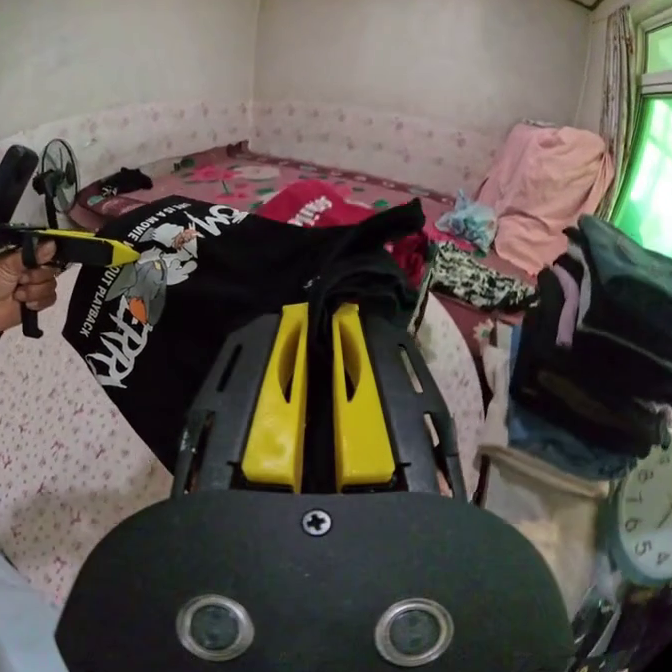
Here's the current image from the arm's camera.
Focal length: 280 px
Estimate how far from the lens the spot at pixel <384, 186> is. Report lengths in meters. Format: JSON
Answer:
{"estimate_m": 1.97}
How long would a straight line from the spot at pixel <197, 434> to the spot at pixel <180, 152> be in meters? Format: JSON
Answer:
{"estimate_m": 2.55}
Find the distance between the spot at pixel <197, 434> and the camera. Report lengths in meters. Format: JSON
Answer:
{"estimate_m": 0.07}
